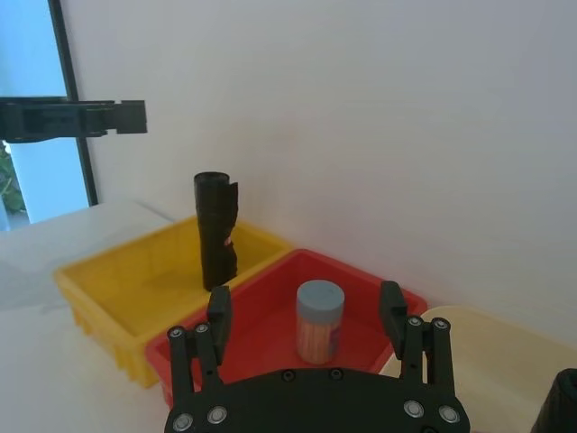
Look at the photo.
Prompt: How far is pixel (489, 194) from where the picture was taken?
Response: 14 inches

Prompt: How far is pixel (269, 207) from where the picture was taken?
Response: 22 inches

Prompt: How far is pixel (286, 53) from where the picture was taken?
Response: 17 inches

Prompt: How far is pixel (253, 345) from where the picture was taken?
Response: 16 inches

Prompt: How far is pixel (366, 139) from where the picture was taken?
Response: 16 inches

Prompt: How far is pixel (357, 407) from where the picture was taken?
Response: 4 inches

